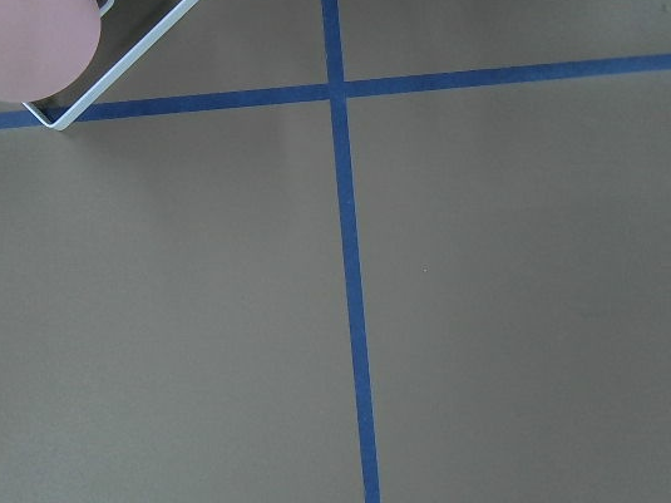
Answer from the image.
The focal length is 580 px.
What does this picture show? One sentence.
A grey surface with crossing blue lines, and a rounded pink item with a pale-edged, angular object partly in view at the top left.
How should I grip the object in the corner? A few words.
Gently, by its edge
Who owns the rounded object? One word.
Unknown
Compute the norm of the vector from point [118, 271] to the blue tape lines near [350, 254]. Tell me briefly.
Best guess: 145 mm.
